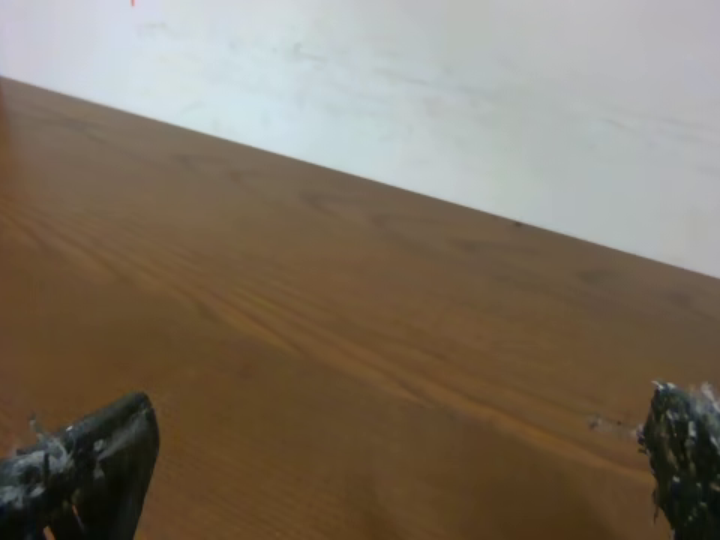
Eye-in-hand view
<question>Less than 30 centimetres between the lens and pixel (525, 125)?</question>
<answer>No.</answer>
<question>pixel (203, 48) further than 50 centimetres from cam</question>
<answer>Yes.</answer>
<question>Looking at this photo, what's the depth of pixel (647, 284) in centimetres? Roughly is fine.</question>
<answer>50 centimetres.</answer>
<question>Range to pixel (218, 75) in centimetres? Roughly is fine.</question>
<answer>71 centimetres.</answer>
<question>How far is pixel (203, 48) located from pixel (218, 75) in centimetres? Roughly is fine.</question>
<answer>4 centimetres.</answer>
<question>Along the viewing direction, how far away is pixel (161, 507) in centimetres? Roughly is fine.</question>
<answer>26 centimetres.</answer>
